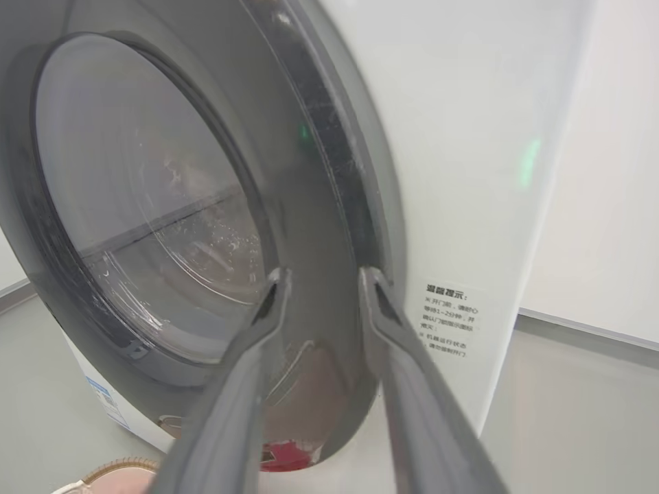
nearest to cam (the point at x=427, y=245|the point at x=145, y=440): The point at x=427, y=245
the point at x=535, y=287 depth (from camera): 724 mm
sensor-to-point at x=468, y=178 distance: 148 mm
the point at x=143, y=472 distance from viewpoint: 394 mm
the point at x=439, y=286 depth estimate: 173 mm
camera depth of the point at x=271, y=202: 145 mm
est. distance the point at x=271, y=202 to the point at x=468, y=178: 85 mm
